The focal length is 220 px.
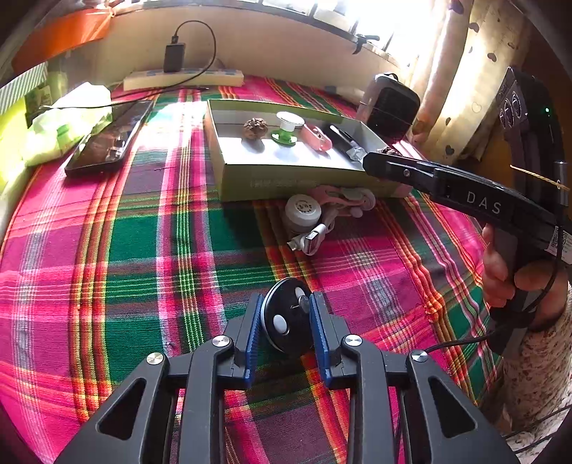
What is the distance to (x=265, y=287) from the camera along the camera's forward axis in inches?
5.40

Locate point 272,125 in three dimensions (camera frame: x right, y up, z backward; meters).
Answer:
(-0.018, 0.157, -0.265)

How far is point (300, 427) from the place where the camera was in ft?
0.294

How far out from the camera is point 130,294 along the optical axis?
0.106 m

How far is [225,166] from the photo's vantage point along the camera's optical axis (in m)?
0.137

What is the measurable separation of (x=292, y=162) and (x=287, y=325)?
0.574ft

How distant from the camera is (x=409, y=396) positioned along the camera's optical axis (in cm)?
5.2

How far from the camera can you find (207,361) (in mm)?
65

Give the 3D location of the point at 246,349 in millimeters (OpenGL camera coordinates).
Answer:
(-15, -40, -75)

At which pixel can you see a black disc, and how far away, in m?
(286,318), 0.112 m

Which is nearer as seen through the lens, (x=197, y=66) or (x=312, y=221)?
(x=312, y=221)

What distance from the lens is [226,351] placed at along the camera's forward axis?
0.072 m

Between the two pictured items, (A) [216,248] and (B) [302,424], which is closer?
(B) [302,424]

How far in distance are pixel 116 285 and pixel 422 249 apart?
0.280 m

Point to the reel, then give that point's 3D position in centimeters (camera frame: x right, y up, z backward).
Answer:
(303, 211), at (1.3, 2.3, -16.0)

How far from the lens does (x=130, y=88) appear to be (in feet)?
0.888

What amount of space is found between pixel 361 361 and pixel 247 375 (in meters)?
0.040

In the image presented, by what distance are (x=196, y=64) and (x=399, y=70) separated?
64.2 cm

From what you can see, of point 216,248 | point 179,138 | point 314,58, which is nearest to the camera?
point 216,248
